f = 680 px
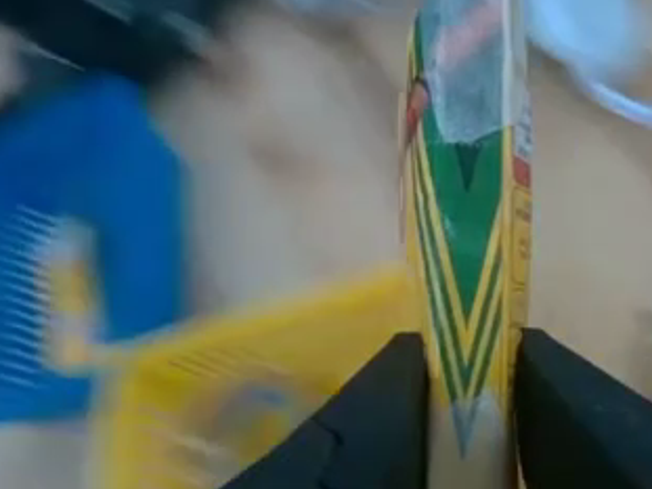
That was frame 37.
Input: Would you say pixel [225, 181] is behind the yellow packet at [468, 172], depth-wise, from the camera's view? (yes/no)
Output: Yes.
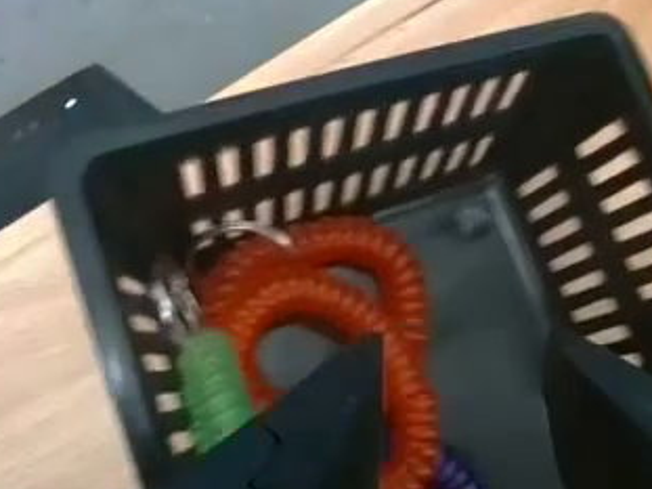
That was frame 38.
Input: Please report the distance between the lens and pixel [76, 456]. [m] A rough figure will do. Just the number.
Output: 0.15
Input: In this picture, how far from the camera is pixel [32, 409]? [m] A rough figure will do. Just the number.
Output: 0.15
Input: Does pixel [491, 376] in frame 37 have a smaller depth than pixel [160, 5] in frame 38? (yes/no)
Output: Yes.
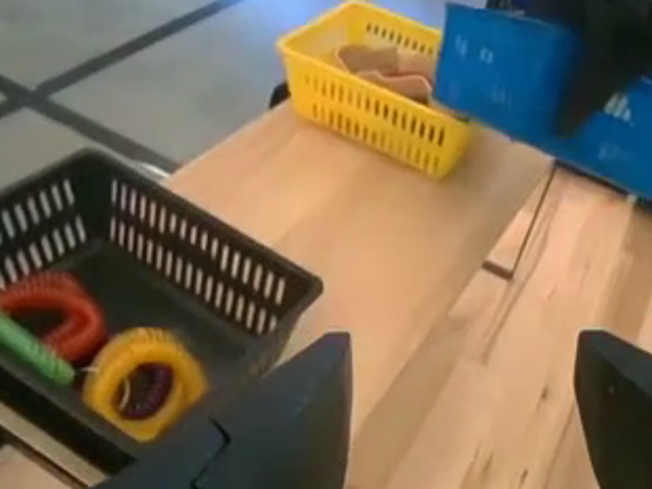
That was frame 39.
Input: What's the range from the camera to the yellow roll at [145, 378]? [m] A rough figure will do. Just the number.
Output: 0.32
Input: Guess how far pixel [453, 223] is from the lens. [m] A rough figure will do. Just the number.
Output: 0.44
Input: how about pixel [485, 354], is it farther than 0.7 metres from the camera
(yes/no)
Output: No.
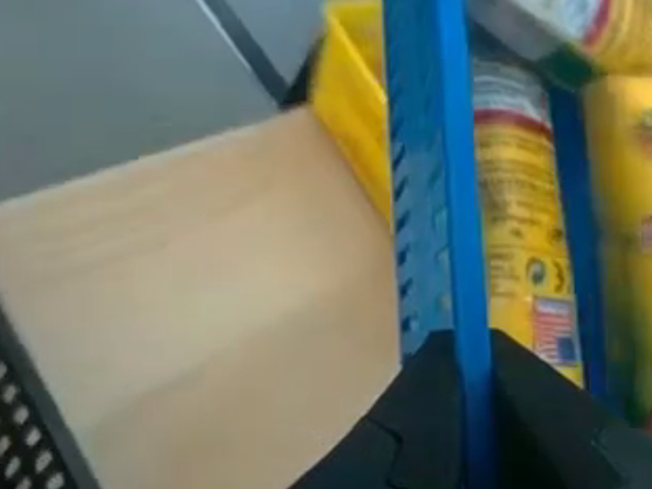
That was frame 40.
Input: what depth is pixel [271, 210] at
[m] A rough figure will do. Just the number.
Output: 0.31
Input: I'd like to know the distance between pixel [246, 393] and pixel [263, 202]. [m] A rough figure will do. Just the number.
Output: 0.09
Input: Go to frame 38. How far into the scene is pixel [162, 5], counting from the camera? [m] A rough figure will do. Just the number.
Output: 1.26
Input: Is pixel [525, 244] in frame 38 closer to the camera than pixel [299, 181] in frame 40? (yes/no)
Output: Yes.
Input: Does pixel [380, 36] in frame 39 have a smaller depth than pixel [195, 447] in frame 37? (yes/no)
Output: No.
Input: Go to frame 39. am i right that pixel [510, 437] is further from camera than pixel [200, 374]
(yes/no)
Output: Yes.
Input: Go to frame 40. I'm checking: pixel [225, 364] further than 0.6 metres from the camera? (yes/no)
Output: No.
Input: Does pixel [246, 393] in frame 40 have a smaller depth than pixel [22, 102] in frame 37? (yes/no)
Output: Yes.
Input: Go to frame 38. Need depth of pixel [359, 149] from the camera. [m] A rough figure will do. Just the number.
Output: 0.14
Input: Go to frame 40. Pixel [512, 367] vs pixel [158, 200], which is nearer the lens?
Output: pixel [512, 367]
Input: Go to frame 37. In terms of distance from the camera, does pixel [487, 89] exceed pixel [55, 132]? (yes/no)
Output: No.
